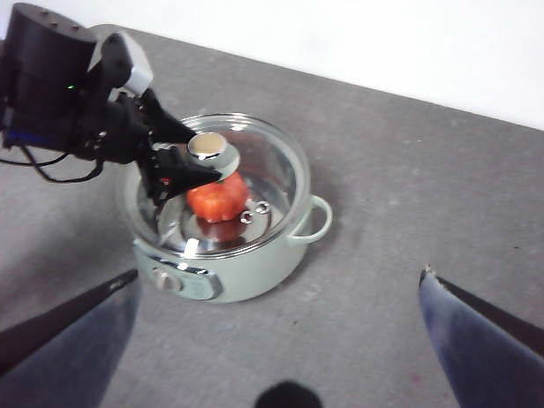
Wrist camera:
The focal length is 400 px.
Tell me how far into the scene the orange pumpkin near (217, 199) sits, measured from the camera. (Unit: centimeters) Roughly 53.5 centimeters
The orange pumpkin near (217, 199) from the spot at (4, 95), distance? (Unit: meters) Roughly 0.260 meters
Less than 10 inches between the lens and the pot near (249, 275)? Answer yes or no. No
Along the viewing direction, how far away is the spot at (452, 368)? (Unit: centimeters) Roughly 11.0 centimeters
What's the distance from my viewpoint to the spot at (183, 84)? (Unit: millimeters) Roughly 854 millimeters
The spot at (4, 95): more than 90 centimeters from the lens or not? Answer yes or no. No
